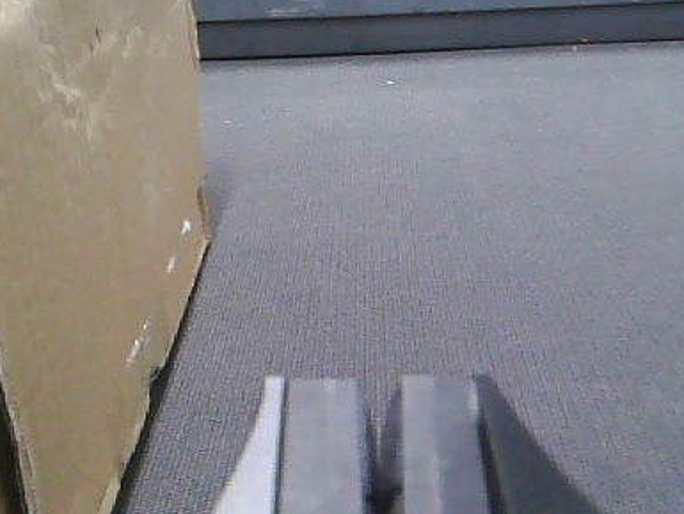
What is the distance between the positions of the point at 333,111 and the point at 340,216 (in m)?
0.207

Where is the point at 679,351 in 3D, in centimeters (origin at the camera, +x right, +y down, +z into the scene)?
(14.9, 4.1, 38.7)

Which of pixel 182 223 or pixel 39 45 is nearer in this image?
pixel 39 45

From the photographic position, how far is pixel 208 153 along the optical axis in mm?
647

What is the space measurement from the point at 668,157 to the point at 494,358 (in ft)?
0.898

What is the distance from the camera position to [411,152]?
24.57 inches

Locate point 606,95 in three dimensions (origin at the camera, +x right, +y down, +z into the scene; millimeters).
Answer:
(219, -134, 713)

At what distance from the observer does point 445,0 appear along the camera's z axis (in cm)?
84.8

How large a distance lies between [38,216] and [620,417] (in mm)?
236

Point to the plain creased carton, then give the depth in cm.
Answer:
[41, 251], 22.3 cm

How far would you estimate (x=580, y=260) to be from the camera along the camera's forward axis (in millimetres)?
466

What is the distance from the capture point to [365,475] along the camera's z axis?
0.092m

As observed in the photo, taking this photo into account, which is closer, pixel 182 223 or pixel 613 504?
pixel 613 504

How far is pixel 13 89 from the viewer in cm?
20.3

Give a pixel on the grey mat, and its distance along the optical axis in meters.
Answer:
[608,267], 0.456 meters

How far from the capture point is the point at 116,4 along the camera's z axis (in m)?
0.284

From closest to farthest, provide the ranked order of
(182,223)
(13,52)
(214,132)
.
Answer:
(13,52), (182,223), (214,132)

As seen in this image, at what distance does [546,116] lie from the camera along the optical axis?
67.3cm
